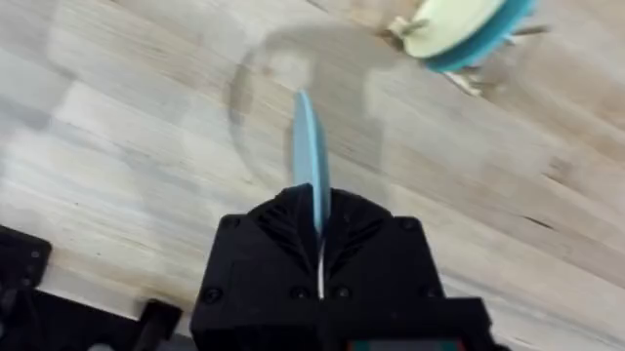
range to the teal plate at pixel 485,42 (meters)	0.292
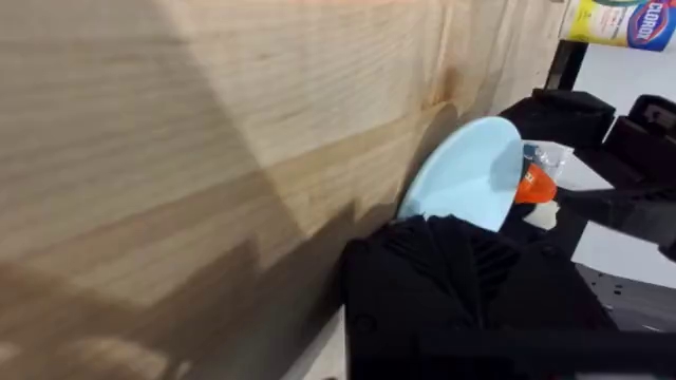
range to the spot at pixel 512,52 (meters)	0.366
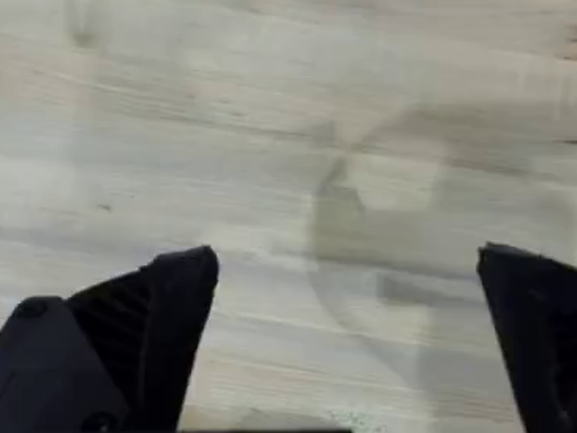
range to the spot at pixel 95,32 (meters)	0.459
